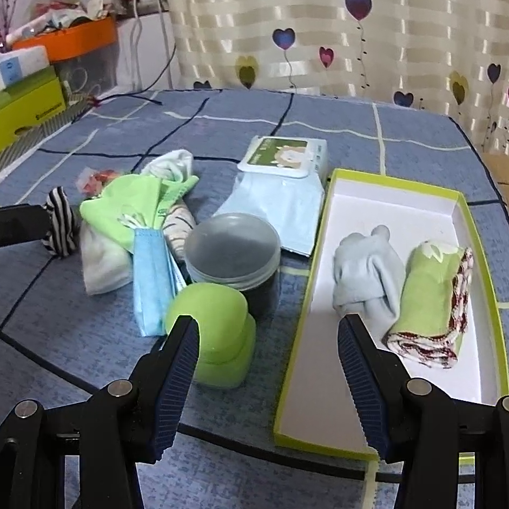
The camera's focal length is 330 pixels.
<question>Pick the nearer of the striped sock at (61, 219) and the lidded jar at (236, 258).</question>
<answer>The lidded jar.</answer>
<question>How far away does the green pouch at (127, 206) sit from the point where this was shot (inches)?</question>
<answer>Approx. 11.6 in.</answer>
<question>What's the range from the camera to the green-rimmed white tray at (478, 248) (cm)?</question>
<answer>Approx. 26.7 cm.</answer>
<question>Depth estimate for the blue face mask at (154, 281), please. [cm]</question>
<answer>Approx. 23.5 cm.</answer>
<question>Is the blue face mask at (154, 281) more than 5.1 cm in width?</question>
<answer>No.</answer>
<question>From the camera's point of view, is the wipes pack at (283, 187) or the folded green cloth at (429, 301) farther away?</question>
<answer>The wipes pack.</answer>
